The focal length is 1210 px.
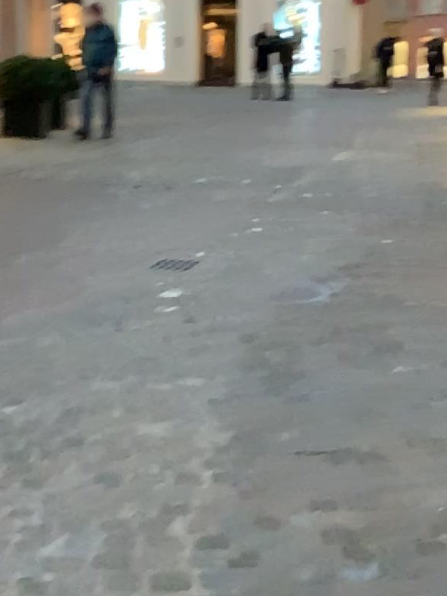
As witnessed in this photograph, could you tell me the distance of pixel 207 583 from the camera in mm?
2827

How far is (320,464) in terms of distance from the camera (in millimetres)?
3550

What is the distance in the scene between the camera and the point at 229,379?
14.5 feet

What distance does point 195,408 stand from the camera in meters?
4.11

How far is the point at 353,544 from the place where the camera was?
301 centimetres

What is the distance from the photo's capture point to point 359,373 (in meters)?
4.46

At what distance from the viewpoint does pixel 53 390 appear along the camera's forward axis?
4316 mm
